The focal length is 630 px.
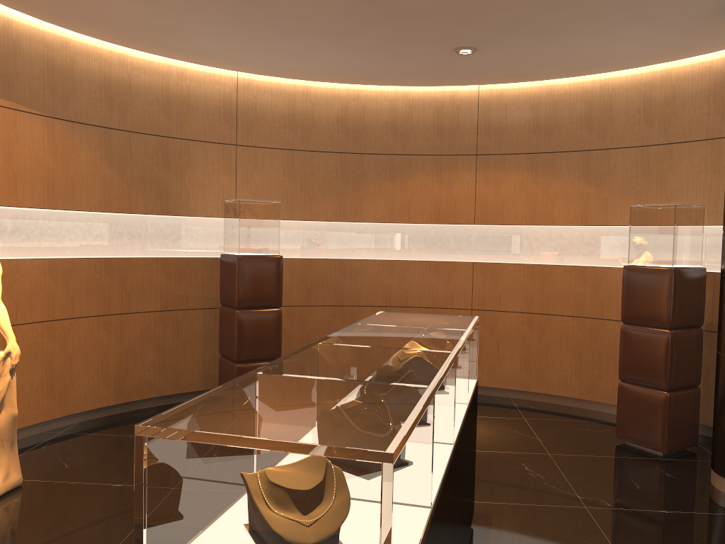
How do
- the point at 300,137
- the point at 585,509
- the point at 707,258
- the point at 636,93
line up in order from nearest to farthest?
the point at 585,509, the point at 707,258, the point at 636,93, the point at 300,137

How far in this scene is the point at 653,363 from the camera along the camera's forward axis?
4.99 m

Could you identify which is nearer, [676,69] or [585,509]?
[585,509]

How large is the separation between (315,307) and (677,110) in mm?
3996

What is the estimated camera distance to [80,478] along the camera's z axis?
4256mm

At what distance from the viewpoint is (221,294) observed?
5.91m

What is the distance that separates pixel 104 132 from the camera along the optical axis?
18.1ft

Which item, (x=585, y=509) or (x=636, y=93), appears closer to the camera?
(x=585, y=509)

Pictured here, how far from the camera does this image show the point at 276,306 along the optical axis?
229 inches

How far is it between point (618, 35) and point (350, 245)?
329cm

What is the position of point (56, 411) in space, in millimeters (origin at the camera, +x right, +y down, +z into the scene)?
(-2570, 1174, 5270)

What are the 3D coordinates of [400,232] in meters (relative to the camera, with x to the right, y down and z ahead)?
(0.42, -0.43, 6.89)

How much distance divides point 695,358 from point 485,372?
224 cm

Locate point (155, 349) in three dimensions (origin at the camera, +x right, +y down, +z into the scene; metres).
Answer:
(-1.98, 0.74, 6.02)

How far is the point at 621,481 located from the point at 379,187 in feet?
12.5

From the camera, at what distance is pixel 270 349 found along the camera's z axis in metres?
5.80

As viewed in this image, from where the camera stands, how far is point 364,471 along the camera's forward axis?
1.29m

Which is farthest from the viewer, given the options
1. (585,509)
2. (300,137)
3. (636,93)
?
(300,137)

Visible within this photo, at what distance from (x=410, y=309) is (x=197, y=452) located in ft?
18.4

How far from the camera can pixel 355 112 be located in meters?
6.80

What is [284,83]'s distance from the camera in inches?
260

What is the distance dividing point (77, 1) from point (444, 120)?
3.74 m

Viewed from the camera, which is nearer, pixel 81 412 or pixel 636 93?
pixel 81 412
